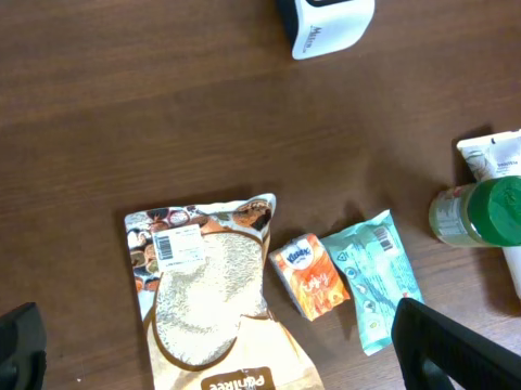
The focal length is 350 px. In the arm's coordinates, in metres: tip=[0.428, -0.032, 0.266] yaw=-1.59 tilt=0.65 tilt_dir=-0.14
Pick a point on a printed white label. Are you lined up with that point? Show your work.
Printed white label: at (178, 243)
Going straight down, the gripper lands at: (195, 279)
Offset right in the picture ≈ -0.018 m
Offset up in the picture ≈ 0.036 m
Picture right, in the arm's axes = (cos(yaw), sin(yaw)) = (cos(-1.59), sin(-1.59)) = (-0.019, -1.000)
Picture up, in the arm's axes = (-sin(yaw), cos(yaw)) = (1.000, -0.019)
Move = offset right × picture right + offset up × picture up = -0.018 × (-0.019, -1.000) + 0.036 × (1.000, -0.019) = (0.036, 0.017) m
Goal = tip + move = (0.428, -0.032) + (0.036, 0.017) = (0.464, -0.015) m
Length of the move = √(0.036² + 0.017²) = 0.040 m
Lined up (within 0.02 m)? 0.040 ≥ 0.02, so no
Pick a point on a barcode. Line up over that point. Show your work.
Barcode: at (380, 232)
Going straight down, the gripper lands at: (195, 279)
Offset right in the picture ≈ 0.189 m
Offset up in the picture ≈ 0.049 m
Picture right, in the arm's axes = (cos(yaw), sin(yaw)) = (cos(-1.59), sin(-1.59)) = (-0.019, -1.000)
Picture up, in the arm's axes = (-sin(yaw), cos(yaw)) = (1.000, -0.019)
Move = offset right × picture right + offset up × picture up = 0.189 × (-0.019, -1.000) + 0.049 × (1.000, -0.019) = (0.045, -0.190) m
Goal = tip + move = (0.428, -0.032) + (0.045, -0.190) = (0.473, -0.222) m
Length of the move = √(0.045² + (-0.190)²) = 0.195 m
Lined up before moving (within 0.02 m)? 0.195 ≥ 0.02, so no
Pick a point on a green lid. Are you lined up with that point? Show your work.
Green lid: at (508, 209)
Going straight down, the gripper lands at: (195, 279)
Offset right in the picture ≈ 0.285 m
Offset up in the picture ≈ 0.066 m
Picture right, in the arm's axes = (cos(yaw), sin(yaw)) = (cos(-1.59), sin(-1.59)) = (-0.019, -1.000)
Picture up, in the arm's axes = (-sin(yaw), cos(yaw)) = (1.000, -0.019)
Move = offset right × picture right + offset up × picture up = 0.285 × (-0.019, -1.000) + 0.066 × (1.000, -0.019) = (0.061, -0.286) m
Goal = tip + move = (0.428, -0.032) + (0.061, -0.286) = (0.489, -0.318) m
Length of the move = √(0.061² + (-0.286)²) = 0.292 m
Lined up (within 0.02 m)? 0.292 ≥ 0.02, so no
